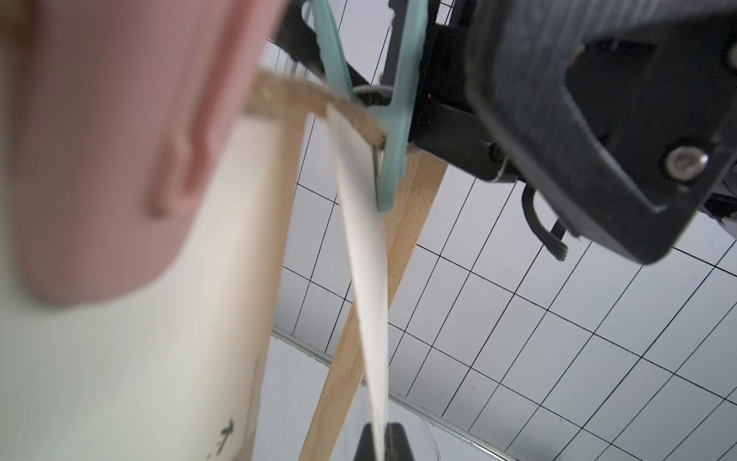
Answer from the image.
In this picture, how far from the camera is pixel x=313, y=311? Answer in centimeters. around 65.9cm
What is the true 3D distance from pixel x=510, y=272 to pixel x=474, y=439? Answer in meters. around 0.322m
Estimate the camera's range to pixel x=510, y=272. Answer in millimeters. around 532mm
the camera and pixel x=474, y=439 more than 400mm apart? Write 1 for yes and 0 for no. 1
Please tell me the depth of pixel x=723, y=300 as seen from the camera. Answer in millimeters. around 457mm
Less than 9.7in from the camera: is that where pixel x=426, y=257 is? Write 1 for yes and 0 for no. 0
